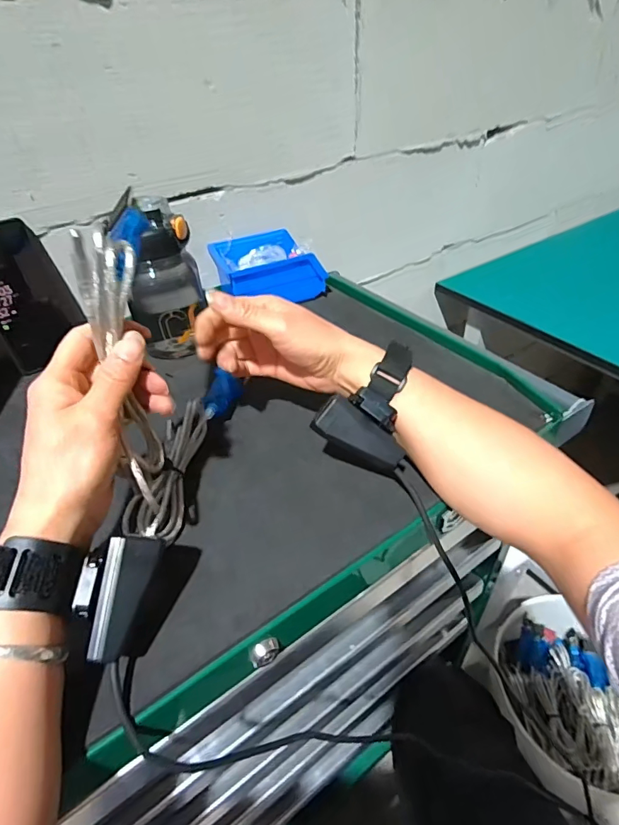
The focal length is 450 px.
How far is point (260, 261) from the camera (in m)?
0.605
